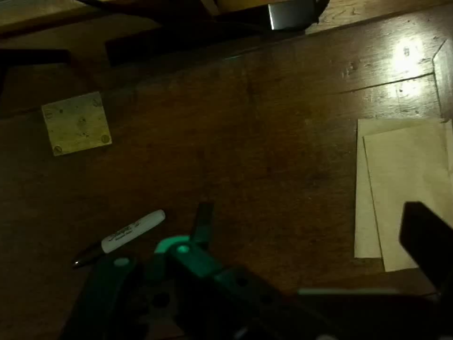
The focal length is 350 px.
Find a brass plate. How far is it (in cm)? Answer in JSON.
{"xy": [76, 123], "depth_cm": 41.7}
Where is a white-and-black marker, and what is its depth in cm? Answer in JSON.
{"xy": [133, 230], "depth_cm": 42.4}
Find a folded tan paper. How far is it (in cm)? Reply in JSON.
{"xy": [396, 189], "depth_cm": 39.9}
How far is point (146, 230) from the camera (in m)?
0.425
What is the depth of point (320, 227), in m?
0.417
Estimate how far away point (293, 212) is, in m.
0.415
